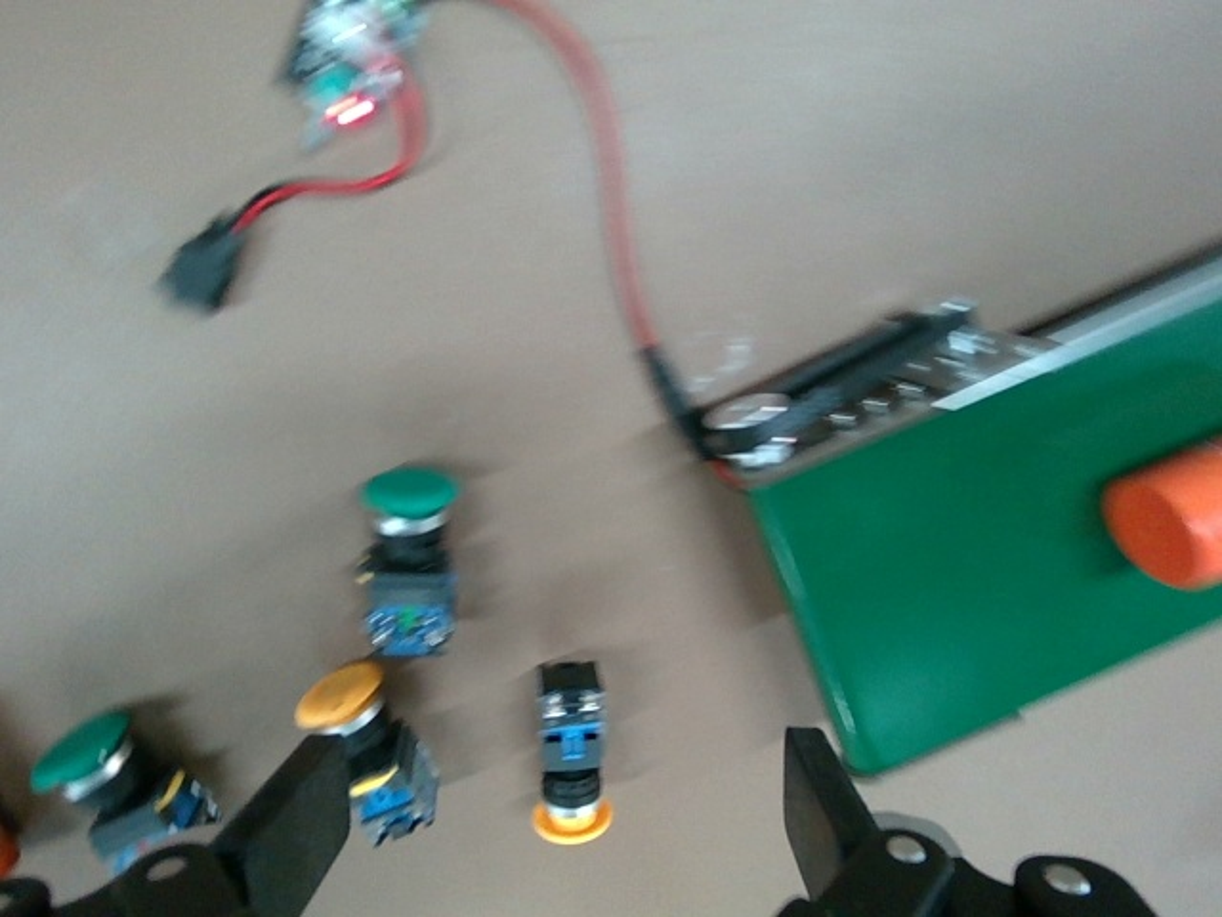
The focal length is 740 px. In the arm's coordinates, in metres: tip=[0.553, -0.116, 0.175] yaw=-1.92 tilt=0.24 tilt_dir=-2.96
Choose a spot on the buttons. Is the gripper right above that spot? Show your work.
Buttons: at (575, 742)
Where the gripper would land: (543, 486)
Gap right in the picture ≈ 0.008 m
Gap up in the picture ≈ -0.112 m
Picture right, in the arm's axes = (cos(yaw), sin(yaw)) = (cos(-1.92), sin(-1.92)) = (-0.342, -0.940)
Picture up, in the arm's axes = (-sin(yaw), cos(yaw)) = (0.940, -0.342)
Move = gap right · picture right + gap up · picture up = 0.008 · (-0.342, -0.940) + (-0.112) · (0.940, -0.342) = (-0.108, 0.031) m
New position = tip + move = (0.553, -0.116) + (-0.108, 0.031) = (0.445, -0.085) m
Distance to move = √((-0.108)² + 0.031²) = 0.112 m
Lined up (within 0.02 m)? 0.112 ≥ 0.02, so no
